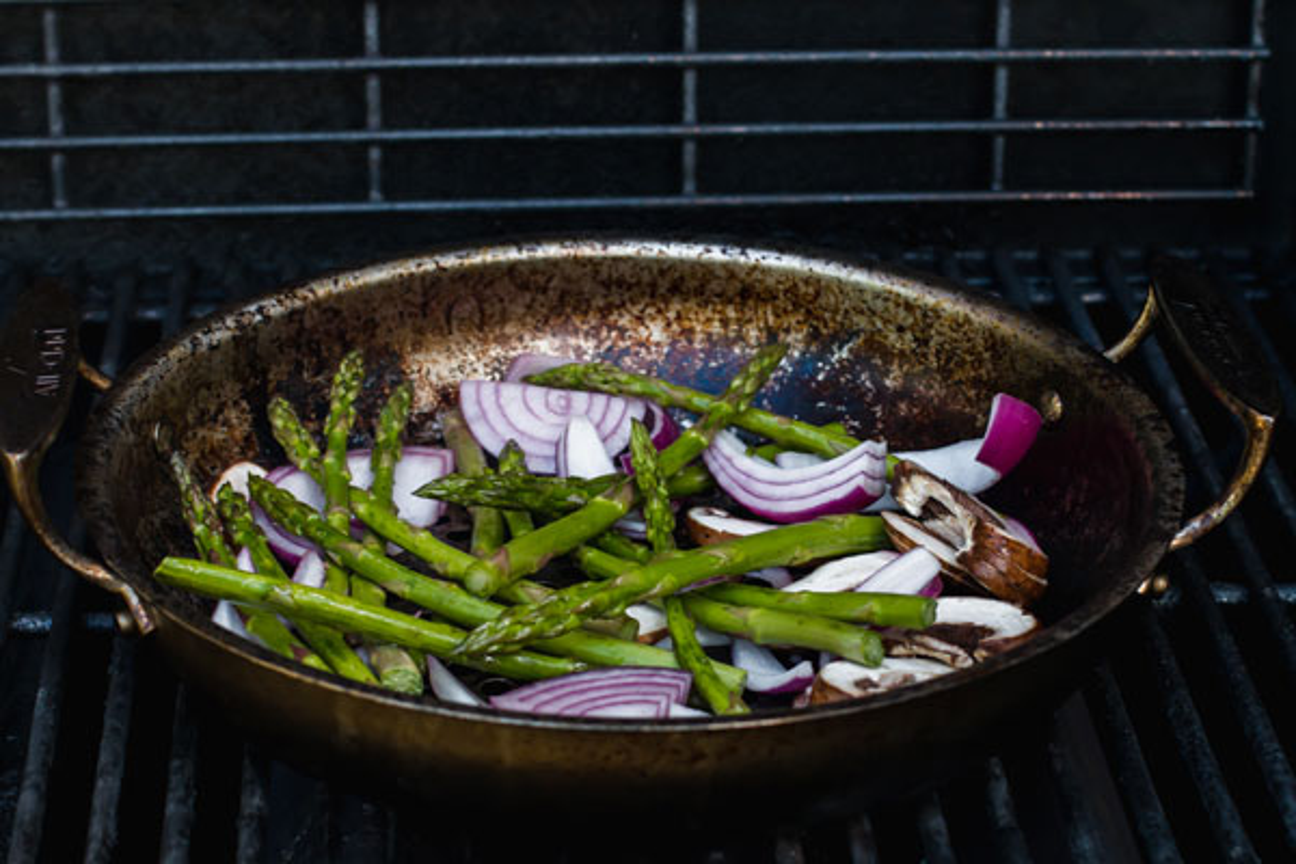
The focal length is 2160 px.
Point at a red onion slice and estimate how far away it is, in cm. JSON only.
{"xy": [599, 692], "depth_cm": 61.3}
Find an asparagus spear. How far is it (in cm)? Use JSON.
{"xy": [439, 590], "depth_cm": 64.1}
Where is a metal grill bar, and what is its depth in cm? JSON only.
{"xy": [1215, 623], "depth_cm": 70.5}
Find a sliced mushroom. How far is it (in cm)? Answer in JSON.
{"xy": [970, 536], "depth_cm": 65.7}
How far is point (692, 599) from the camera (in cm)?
65.2
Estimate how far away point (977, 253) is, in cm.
96.9
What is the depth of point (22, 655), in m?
0.747
